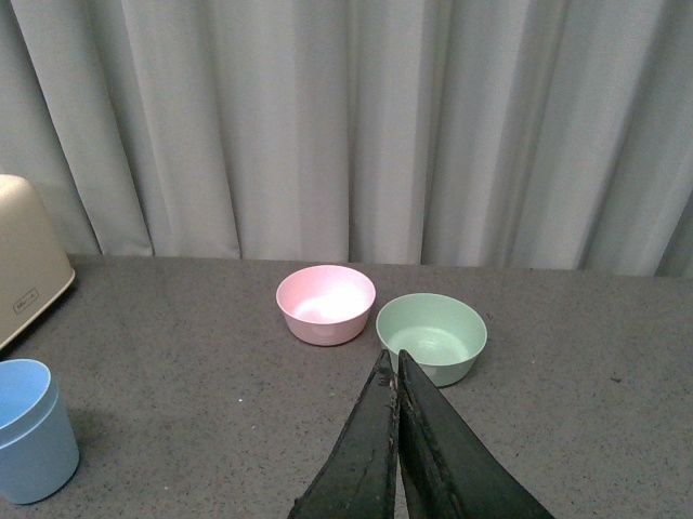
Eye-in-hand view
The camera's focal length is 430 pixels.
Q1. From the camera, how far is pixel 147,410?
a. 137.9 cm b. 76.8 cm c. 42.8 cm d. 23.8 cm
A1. c. 42.8 cm

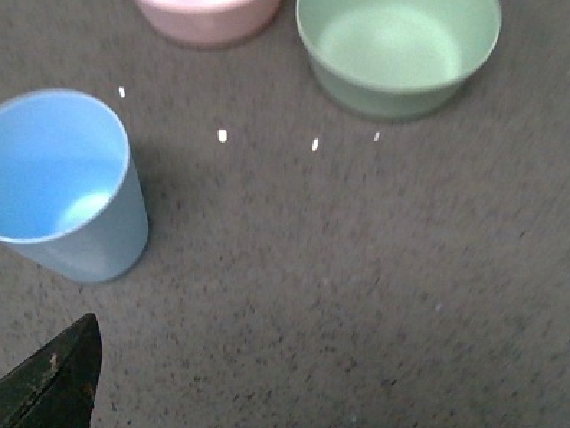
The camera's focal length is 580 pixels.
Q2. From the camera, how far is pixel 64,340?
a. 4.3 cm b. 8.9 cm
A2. b. 8.9 cm

